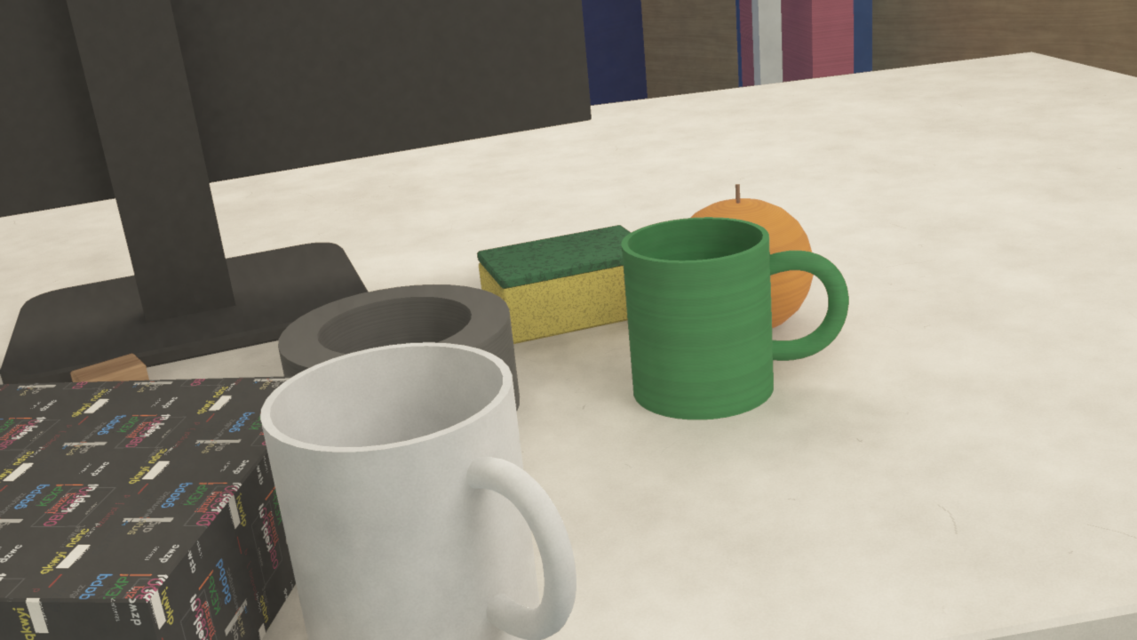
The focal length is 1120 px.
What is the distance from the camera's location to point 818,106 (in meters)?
1.17

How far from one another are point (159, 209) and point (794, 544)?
45.0 cm

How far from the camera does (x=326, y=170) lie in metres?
1.11

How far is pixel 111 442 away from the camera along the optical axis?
1.416ft

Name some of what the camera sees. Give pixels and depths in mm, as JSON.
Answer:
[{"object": "mug", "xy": [713, 315], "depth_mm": 512}]

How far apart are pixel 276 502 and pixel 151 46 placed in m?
0.35

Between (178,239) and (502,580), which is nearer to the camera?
(502,580)

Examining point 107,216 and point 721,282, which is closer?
point 721,282

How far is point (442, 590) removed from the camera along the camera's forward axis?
356 millimetres

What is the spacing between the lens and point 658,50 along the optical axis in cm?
474.4

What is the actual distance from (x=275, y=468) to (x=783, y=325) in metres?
0.35

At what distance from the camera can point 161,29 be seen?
65.4 centimetres

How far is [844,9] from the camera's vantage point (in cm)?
260.5

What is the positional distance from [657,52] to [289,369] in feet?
14.47

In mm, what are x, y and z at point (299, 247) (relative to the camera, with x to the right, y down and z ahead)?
(-198, -53, 828)

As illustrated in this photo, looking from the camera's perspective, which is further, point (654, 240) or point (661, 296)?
point (654, 240)

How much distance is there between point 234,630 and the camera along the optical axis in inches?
15.06

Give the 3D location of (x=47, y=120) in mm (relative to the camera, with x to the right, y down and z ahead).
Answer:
(-312, -120, 673)
